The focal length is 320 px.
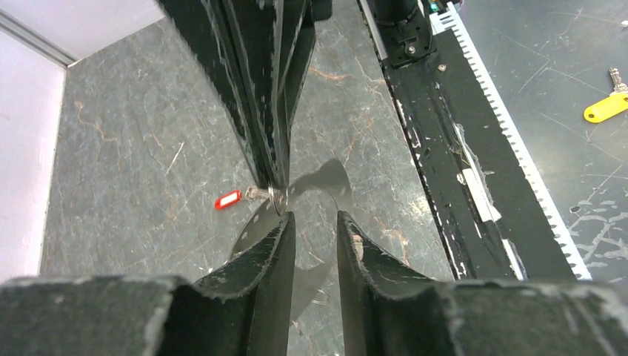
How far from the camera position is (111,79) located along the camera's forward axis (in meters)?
0.710

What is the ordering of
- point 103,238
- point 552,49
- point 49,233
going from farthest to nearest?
point 49,233, point 103,238, point 552,49

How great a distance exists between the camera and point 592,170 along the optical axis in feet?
1.192

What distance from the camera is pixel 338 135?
19.08 inches

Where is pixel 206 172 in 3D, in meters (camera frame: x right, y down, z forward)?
(-0.191, -0.011, 0.542)

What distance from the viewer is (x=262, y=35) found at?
10.3 cm

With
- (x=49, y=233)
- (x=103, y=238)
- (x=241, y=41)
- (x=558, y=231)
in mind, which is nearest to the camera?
(x=241, y=41)

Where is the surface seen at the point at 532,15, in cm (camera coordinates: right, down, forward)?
(30.0, -22.9, 44.4)

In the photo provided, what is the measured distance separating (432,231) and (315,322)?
0.188m

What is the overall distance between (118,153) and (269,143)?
625mm

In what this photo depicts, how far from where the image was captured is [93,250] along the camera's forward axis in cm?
56.8

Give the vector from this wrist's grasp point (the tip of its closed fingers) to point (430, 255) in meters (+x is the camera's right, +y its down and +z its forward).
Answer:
(0.139, 0.076, 0.244)

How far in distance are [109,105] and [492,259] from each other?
0.765 m

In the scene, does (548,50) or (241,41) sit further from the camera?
(548,50)

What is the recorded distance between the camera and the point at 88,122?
2.254ft

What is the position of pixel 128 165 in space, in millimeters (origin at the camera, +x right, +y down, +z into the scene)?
(-364, -26, 608)

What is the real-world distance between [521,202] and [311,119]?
310 mm

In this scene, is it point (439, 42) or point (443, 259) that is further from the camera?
point (439, 42)

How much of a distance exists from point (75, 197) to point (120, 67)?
30.1cm

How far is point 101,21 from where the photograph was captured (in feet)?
2.432

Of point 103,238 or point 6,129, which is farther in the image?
point 6,129

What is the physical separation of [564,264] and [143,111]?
72.6 centimetres

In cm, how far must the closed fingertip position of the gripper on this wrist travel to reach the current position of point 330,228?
29.8

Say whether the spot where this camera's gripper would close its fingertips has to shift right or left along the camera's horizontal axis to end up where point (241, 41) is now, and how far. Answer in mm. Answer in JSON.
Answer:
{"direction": "left", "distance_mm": 23}

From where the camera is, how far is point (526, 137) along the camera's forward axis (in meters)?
0.397

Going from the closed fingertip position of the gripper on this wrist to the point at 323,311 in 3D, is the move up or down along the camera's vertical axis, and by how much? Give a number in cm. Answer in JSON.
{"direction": "down", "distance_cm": 15.2}

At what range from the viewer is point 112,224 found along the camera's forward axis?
57.3cm
